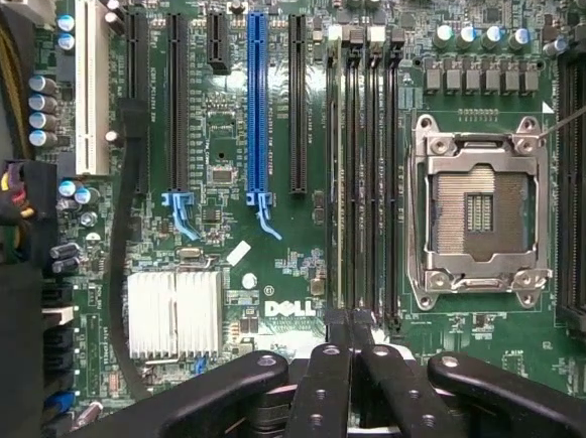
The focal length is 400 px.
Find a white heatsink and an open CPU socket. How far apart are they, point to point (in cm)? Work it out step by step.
White heatsink: pixel (172, 312), depth ≈ 20.0 cm
Open CPU socket: pixel (479, 207), depth ≈ 21.1 cm
Difference in the image plane ≈ 16.8 cm
Depth difference = 21.1 − 20.0 = 1.1 cm
Distance = √(difference in the image plane² + depth difference²) = √(16.8² + 1.1²) = 16.8 cm
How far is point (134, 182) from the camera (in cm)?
19.5
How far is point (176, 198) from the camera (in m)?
0.193
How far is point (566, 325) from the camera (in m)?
0.215
